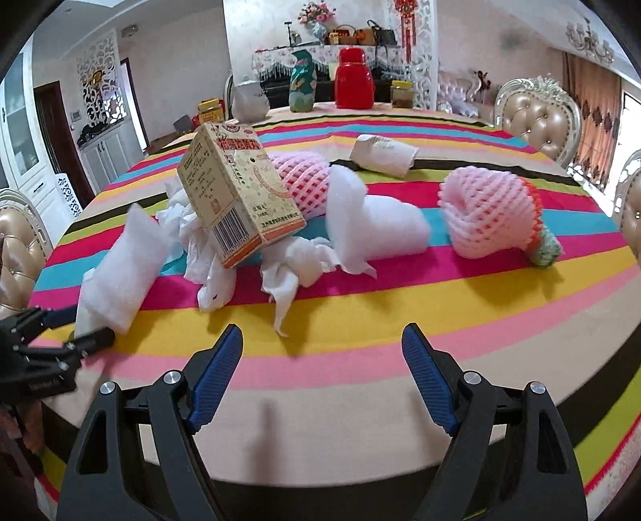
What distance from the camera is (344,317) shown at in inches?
6.63

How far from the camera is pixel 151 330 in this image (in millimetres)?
165

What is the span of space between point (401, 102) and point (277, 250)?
2.846 ft

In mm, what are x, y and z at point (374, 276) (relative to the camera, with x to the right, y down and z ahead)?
(41, 9, 192)

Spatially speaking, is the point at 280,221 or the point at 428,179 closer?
the point at 280,221

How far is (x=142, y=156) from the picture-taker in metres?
2.472

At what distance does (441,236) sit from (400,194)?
0.086 meters

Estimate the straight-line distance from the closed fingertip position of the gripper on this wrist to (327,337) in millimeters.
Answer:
31

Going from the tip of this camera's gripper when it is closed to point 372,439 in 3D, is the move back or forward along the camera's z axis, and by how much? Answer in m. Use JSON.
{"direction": "back", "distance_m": 0.021}

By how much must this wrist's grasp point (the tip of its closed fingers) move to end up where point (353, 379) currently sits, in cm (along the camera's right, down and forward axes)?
(1.7, 3.2, 0.7)

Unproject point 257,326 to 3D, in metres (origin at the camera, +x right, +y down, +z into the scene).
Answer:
(-0.046, 0.043, 0.167)

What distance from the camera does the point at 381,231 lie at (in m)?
0.177

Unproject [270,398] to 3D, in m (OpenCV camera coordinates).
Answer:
(-0.031, 0.079, 0.130)

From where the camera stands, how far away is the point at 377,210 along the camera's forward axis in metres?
0.176

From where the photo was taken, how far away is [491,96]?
2342 mm

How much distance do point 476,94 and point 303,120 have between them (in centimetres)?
335.2

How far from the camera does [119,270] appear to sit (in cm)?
15.4

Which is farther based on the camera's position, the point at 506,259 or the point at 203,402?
the point at 506,259

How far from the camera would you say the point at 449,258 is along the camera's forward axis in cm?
20.1

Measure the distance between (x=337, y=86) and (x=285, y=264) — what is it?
82.6 centimetres

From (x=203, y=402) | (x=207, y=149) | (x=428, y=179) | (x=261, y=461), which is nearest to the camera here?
(x=203, y=402)

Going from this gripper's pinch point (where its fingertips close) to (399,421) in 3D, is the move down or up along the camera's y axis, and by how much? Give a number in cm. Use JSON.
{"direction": "down", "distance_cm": 5.1}

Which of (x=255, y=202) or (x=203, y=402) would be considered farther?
(x=255, y=202)

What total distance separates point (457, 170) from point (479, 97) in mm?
3767

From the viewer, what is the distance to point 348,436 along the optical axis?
0.364 ft

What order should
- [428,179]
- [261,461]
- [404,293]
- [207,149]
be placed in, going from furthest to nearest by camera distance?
[428,179]
[404,293]
[207,149]
[261,461]

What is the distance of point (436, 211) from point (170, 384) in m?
0.281
